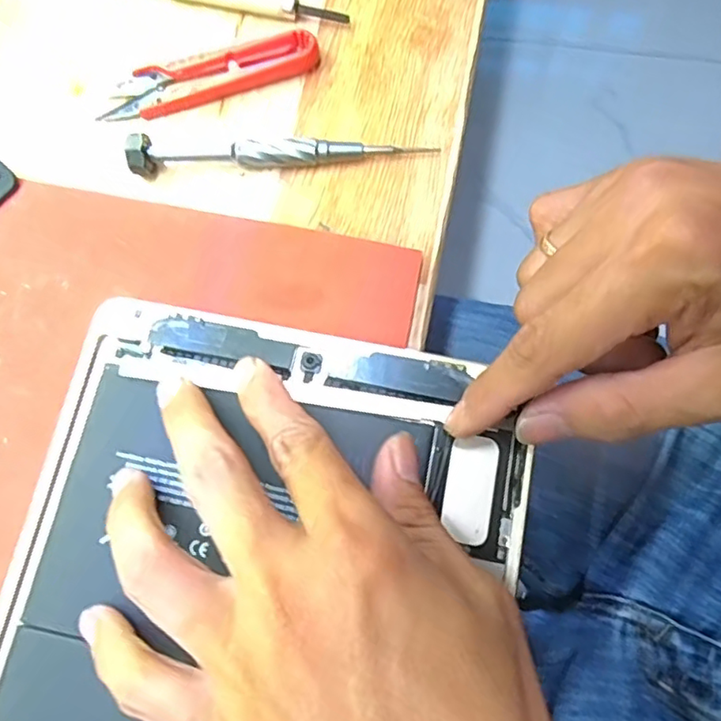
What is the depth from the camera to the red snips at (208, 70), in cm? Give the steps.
Edges: (98, 115), (320, 60)
Real span across the line of sight ≈ 10.1 cm
Apparent span = √((320 − 98)² + (115 − 60)²) = 229 px
Focal length ≈ 610 px
Distance from the camera = focal length × real span / apparent span = 610 × 10.1 / 229 = 26.9 cm
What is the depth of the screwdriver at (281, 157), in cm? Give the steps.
Edges: (124, 151), (440, 151)
Real span across the line of sight ≈ 13.2 cm
Apparent span = 440 − 124 = 316 px
Distance from the camera = focal length × real span / apparent span = 610 × 13.2 / 316 = 25.5 cm
